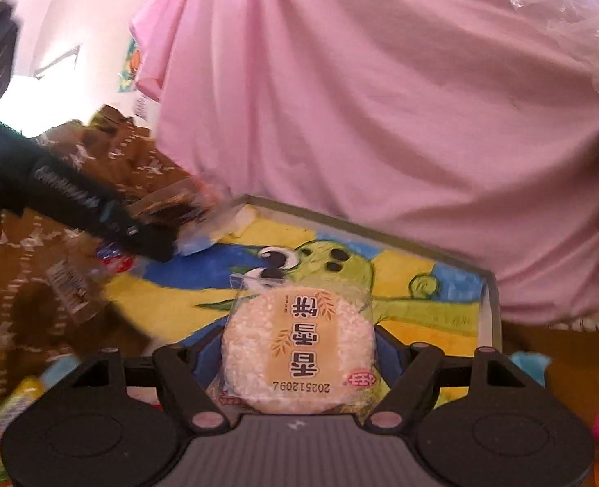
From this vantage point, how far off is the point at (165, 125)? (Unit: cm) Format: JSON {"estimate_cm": 47}
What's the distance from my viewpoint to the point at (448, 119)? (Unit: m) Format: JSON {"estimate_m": 0.32}
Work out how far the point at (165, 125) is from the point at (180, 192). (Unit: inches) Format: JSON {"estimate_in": 8}
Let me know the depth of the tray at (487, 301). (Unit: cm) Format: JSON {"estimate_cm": 28}
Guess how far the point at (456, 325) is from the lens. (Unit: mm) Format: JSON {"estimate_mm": 273}
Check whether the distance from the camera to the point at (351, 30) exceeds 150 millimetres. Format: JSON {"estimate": true}
